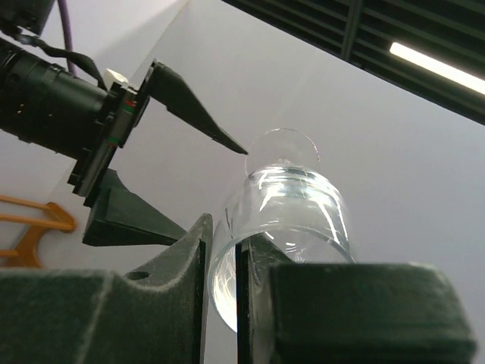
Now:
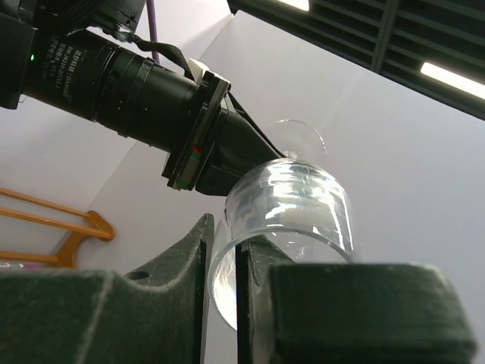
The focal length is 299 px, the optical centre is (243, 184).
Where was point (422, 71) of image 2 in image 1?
[391, 51]
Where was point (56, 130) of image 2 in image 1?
hidden
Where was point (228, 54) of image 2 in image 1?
[187, 37]
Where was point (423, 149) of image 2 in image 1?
[379, 132]
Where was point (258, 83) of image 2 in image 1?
[219, 66]
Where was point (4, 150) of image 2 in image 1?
out of view
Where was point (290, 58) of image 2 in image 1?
[250, 40]
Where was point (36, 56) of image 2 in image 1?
out of view
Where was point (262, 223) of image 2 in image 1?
moved
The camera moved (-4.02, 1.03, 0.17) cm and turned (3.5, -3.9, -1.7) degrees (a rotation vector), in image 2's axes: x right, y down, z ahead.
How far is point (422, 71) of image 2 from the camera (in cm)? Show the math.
In image 1: (391, 51)
Lens distortion: small
Without the rotation = (391, 51) rotated by (-3.5, 3.9, 1.7) degrees = (417, 73)
Parallax in x = 417 - 422 = -5 px, too small to triangulate
Depth by eye ~ 210.8 cm
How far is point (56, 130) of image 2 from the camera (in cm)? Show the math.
In image 1: hidden, so can't triangulate
Depth by eye ~ 59.8 cm
